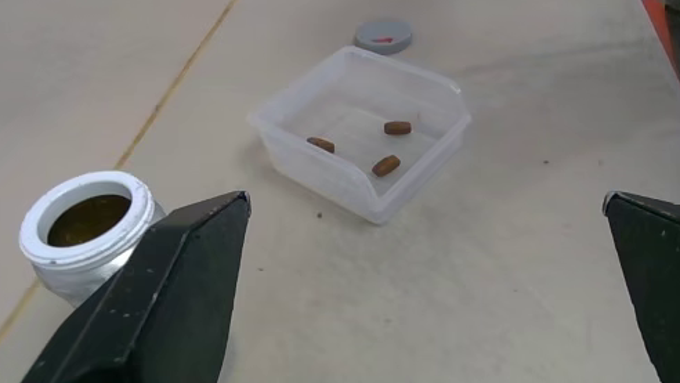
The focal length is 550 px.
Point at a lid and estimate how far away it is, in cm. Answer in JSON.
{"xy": [386, 33], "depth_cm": 46.3}
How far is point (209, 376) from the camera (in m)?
0.079
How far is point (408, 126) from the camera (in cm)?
36.7
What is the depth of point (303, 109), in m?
0.391
